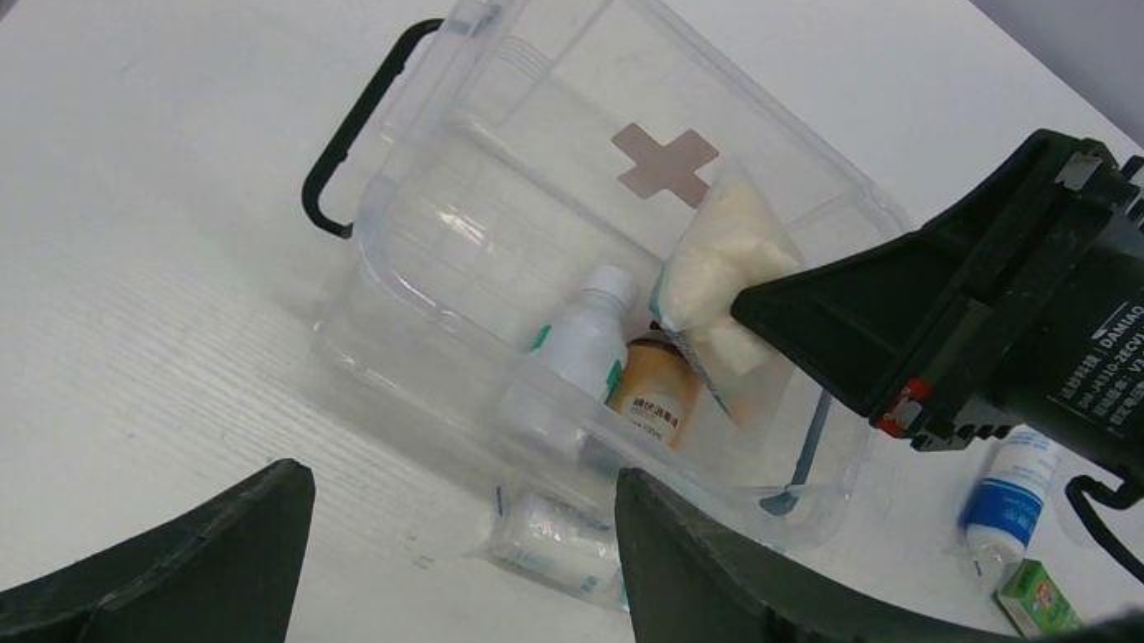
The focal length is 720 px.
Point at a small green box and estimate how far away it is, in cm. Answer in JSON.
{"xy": [1034, 602], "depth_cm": 43.7}
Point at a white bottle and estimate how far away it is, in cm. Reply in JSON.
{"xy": [999, 513], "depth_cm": 43.7}
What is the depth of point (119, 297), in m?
0.316
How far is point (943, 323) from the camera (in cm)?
22.2
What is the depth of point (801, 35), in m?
0.480
